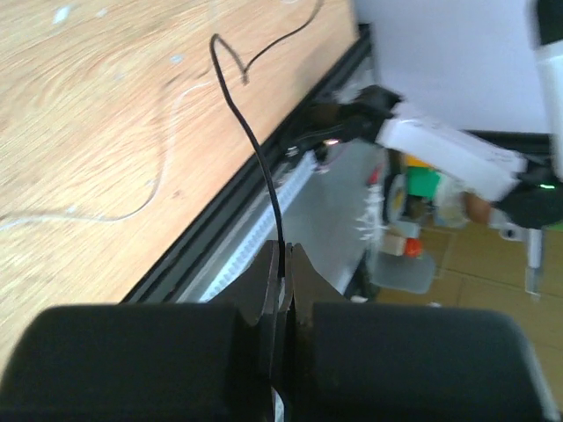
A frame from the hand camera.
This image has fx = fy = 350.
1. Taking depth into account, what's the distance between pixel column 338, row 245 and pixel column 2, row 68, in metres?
Estimated: 0.686m.
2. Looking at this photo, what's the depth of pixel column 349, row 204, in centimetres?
82.8cm or so.
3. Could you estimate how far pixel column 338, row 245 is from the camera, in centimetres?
About 82.1cm.
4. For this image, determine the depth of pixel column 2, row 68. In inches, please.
Somewhere near 10.2in.
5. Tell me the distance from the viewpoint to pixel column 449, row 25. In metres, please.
Around 0.676m.
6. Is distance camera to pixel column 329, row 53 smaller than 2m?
yes
